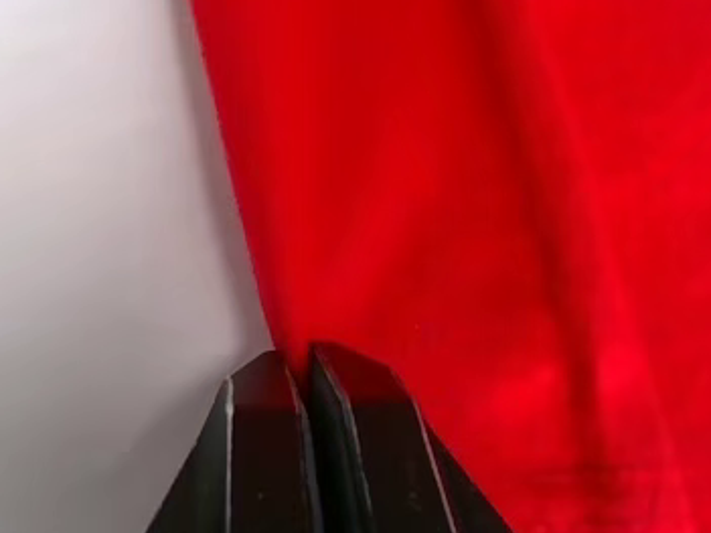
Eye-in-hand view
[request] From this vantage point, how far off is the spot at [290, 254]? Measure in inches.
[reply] 4.0 in or so.
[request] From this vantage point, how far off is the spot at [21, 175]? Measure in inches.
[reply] 4.1 in or so.
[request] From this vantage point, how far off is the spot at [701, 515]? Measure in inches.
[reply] 3.9 in or so.
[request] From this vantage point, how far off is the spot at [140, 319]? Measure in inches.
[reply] 3.9 in or so.
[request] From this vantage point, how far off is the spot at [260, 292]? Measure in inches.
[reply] 4.0 in or so.
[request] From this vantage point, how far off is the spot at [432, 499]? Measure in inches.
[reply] 2.6 in or so.
